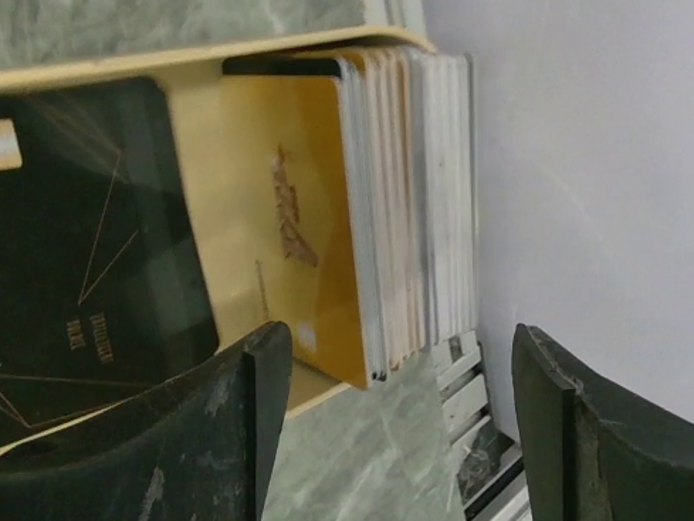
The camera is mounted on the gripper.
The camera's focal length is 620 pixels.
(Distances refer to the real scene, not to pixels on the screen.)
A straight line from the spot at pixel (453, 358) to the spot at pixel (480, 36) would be 6.2 inches long.
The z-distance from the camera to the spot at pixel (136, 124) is 6.8 inches.
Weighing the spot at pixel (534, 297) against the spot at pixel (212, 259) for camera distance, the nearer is the spot at pixel (212, 259).
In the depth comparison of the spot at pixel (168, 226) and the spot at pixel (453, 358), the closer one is the spot at pixel (168, 226).
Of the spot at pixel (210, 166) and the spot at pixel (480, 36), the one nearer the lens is the spot at pixel (210, 166).
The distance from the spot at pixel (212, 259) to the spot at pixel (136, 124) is 1.8 inches.
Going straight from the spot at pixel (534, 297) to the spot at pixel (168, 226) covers 7.3 inches.
